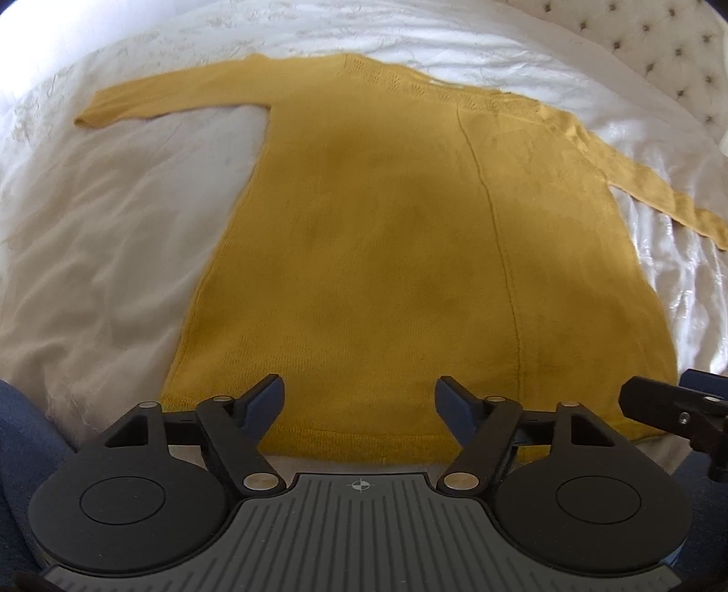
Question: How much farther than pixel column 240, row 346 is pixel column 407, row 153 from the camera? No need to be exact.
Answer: 0.10 metres

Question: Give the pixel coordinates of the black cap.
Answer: can't see any black cap

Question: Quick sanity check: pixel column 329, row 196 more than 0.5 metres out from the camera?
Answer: no

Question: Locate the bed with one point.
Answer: column 91, row 254

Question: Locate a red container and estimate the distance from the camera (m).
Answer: not visible

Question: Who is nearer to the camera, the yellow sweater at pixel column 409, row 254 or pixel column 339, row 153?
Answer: the yellow sweater at pixel column 409, row 254

